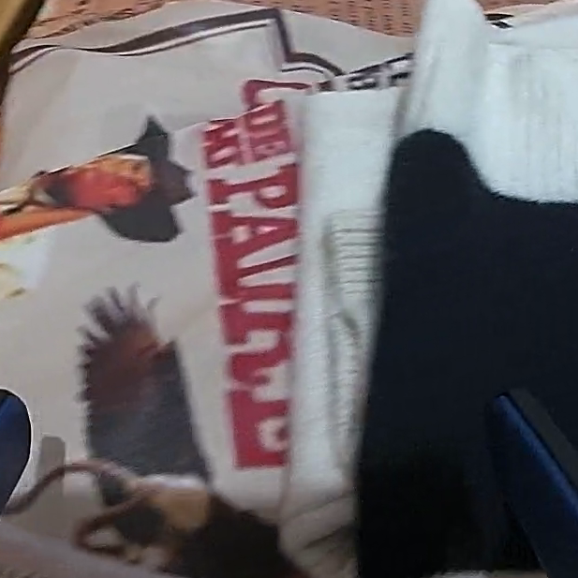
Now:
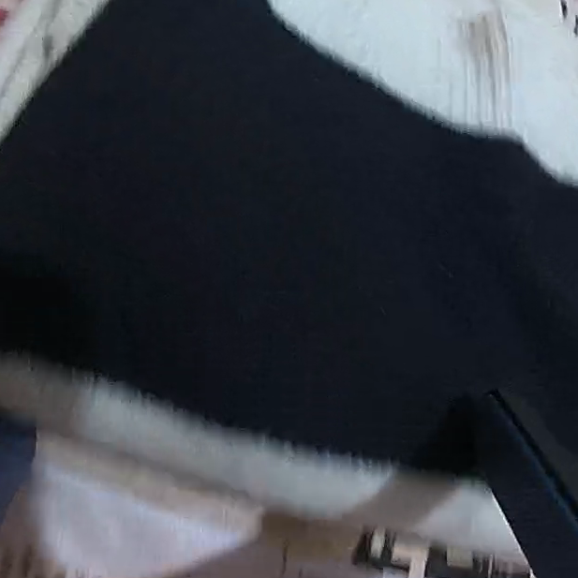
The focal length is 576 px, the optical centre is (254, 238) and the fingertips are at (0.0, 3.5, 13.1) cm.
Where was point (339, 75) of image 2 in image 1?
[571, 218]
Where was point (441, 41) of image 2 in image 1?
out of view
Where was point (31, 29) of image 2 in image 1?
[324, 307]
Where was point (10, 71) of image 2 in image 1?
[329, 352]
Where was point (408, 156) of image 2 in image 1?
out of view
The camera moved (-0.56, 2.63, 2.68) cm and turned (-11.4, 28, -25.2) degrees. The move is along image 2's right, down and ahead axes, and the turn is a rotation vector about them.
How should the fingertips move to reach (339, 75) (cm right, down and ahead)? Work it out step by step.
In image 1: (571, 218)
Lens distortion: too large to triangulate
Depth ~ 14.4 cm
Right of the camera = (x - centre x) * depth / focal length = (339 - 254) * 14.4 / 576 = 2.1 cm
Down from the camera = (y - centre y) * depth / focal length = (75 - 238) * 14.4 / 576 = -4.1 cm
From the fingertips = (right, down, depth) - fingertips = (2.1, -4.1, 14.4) - (0.0, 3.5, 13.1) = (2.1, -7.6, 1.3) cm
Between the fingers? no
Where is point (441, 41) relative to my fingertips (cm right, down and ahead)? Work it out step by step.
In image 1: out of view, so can't triangulate
Depth ~ 17.6 cm
Right of the camera ~ 6.2 cm
Down from the camera ~ -6.5 cm
From the fingertips = (right, down, depth) - fingertips = (6.2, -6.5, 17.6) - (0.0, 3.5, 13.1) = (6.2, -10.0, 4.5) cm
Between the fingers? no
